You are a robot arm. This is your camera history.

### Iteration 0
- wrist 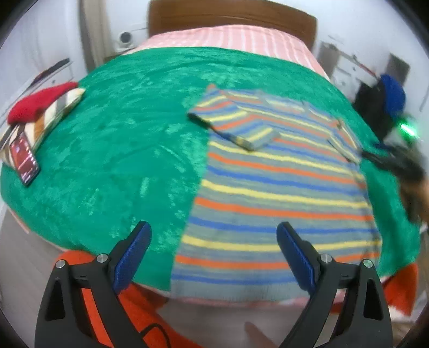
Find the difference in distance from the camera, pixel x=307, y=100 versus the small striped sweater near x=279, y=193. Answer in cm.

24.2

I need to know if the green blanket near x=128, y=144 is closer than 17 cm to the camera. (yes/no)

no

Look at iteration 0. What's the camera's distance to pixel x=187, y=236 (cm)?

20.2


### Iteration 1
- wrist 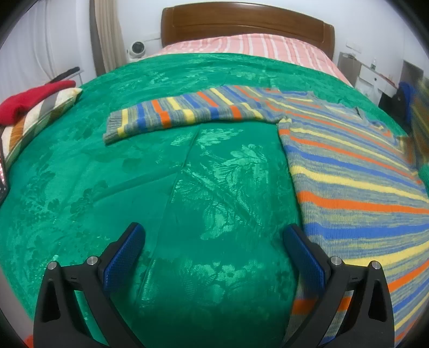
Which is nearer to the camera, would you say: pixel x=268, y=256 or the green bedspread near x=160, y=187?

pixel x=268, y=256

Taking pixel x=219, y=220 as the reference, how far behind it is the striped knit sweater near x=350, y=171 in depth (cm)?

2.8

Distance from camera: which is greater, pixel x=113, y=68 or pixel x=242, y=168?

pixel x=113, y=68


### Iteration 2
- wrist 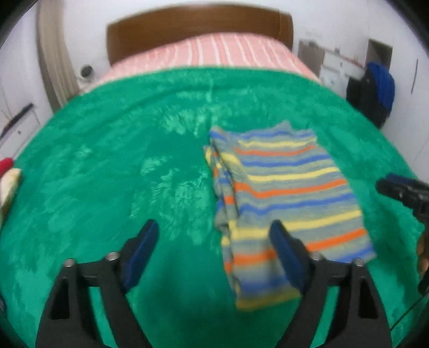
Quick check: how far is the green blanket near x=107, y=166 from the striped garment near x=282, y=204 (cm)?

26.9

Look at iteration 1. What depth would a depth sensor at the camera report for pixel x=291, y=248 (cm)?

8.6

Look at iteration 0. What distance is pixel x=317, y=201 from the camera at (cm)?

24.3

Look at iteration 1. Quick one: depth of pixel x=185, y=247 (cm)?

9.7

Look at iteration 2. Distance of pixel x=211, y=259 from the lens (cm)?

14.7

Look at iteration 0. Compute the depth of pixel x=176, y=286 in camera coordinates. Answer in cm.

16.3

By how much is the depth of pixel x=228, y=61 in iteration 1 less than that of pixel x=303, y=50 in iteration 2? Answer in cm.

65.0

